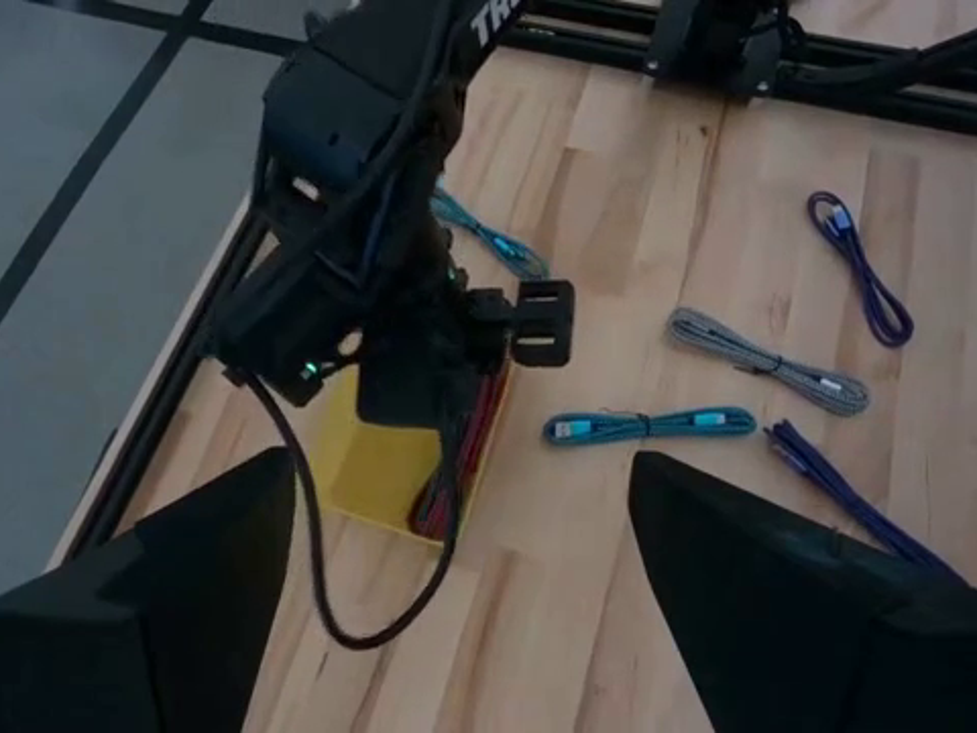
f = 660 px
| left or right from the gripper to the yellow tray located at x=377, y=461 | left |
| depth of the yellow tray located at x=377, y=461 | 548 millimetres |
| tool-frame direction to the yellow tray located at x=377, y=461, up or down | down |
